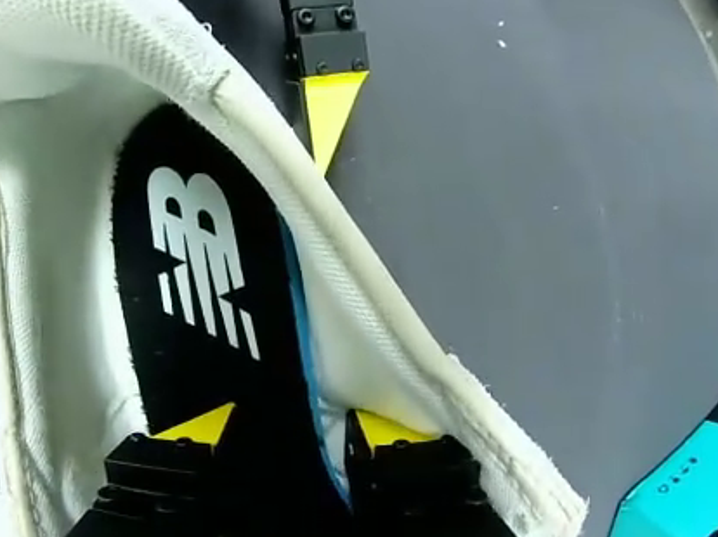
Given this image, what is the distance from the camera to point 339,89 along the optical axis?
102 millimetres

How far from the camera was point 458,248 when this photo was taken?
0.485 feet

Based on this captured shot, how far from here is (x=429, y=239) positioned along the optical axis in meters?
0.15

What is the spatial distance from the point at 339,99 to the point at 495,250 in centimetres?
9.0

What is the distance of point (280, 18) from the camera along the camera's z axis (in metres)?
0.14

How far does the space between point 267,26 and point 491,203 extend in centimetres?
12.5

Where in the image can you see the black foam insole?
(205, 265)

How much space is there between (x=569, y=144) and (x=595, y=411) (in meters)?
0.14

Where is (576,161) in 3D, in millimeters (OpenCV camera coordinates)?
(113, -53, 158)

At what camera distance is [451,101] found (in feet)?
0.48

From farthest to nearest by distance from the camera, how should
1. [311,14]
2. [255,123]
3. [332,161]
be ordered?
[332,161], [311,14], [255,123]

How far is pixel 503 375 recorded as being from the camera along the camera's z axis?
6.00 inches

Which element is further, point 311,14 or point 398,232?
point 398,232

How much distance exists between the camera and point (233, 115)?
63 millimetres

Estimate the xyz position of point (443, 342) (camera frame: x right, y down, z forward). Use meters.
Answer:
(0.035, 0.030, 0.148)

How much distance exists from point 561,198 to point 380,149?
0.09 meters

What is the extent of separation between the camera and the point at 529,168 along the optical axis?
0.15 m
